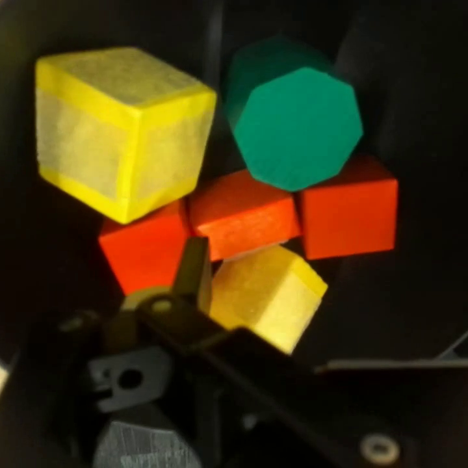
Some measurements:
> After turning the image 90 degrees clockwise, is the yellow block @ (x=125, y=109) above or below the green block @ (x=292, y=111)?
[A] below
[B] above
B
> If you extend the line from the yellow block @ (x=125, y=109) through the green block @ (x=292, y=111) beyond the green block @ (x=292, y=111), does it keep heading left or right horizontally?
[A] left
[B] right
B
